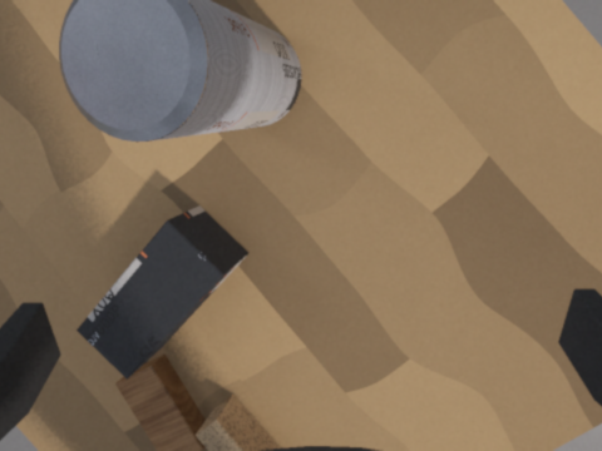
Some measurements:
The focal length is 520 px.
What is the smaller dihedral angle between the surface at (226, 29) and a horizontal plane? 90 deg
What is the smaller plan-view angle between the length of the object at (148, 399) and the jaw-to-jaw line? 61 deg
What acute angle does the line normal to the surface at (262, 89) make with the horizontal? 0 deg
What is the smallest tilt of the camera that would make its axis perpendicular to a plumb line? 71 deg
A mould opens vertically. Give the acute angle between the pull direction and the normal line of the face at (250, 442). 90 deg
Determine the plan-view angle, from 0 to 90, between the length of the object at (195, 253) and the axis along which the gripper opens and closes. 46 deg
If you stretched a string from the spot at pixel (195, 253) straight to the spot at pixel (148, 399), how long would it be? 120 millimeters
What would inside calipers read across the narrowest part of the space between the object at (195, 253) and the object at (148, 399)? 4 millimeters
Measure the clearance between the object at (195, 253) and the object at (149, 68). 57 millimeters
